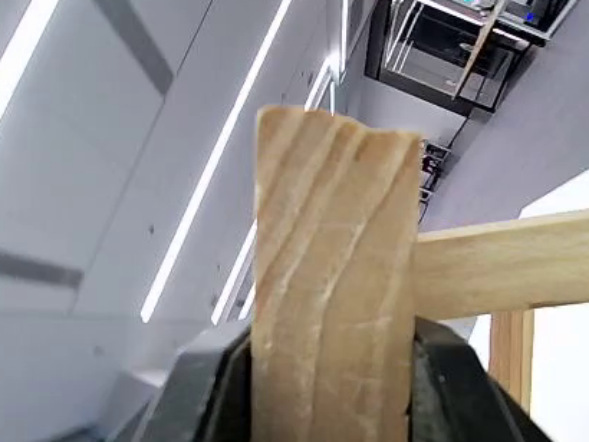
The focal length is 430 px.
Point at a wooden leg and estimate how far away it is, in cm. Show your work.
Location: (338, 181)
Endpoints: (251, 347), (409, 352)
Span in the image = √((409 − 251)² + (352 − 347)²) = 158 px
Actual span ≈ 2.8 cm
Distance = focal length × actual span ÷ span in the image = 430 × 2.8 ÷ 158 = 7.6 cm
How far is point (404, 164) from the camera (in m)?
0.080
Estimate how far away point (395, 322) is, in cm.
7.8
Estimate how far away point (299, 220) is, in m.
0.079
